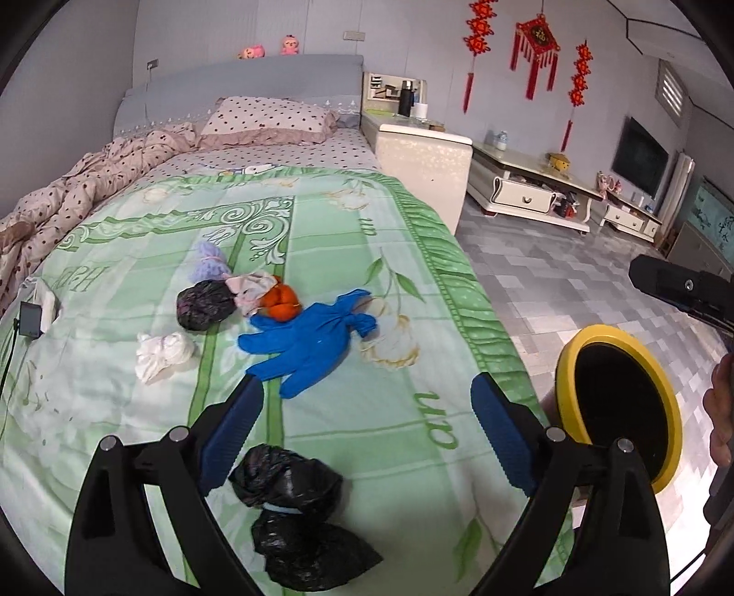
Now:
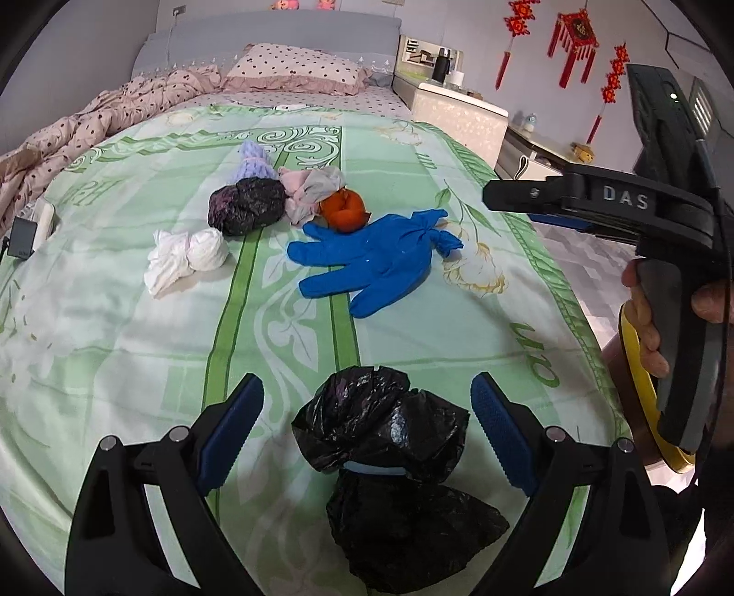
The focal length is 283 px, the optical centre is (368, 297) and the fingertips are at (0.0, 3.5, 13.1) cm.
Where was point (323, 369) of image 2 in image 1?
[258, 439]
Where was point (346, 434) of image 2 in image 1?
[256, 486]
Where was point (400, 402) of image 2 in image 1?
[289, 468]
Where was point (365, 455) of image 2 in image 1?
[272, 500]
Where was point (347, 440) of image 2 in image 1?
[260, 490]
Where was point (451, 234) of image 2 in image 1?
[368, 315]
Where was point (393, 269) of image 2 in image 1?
[313, 357]
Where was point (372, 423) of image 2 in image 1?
[272, 481]
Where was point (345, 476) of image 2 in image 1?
[263, 511]
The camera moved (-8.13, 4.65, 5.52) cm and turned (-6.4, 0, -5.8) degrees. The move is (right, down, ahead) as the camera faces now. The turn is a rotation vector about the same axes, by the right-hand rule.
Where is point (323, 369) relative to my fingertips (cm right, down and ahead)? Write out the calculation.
Same point in image 1: (258, 439)
Lens distortion: too large to triangulate
Depth by eye ≈ 17.4 cm
Right of the camera ≈ -2.9 cm
Down from the camera ≈ 4.6 cm
Offset = (right, down, depth) - fingertips = (-2.9, 4.6, 17.4) - (0.0, 3.5, 13.1) = (-2.9, 1.1, 4.3) cm
Between the fingers? no
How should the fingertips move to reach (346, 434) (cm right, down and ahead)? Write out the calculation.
Same point in image 1: (256, 486)
Lens distortion: too large to triangulate
Depth by eye ≈ 11.2 cm
Right of the camera ≈ -1.0 cm
Down from the camera ≈ 5.9 cm
Offset = (right, down, depth) - fingertips = (-1.0, 5.9, 11.2) - (0.0, 3.5, 13.1) = (-1.0, 2.4, -1.9) cm
Between the fingers? no
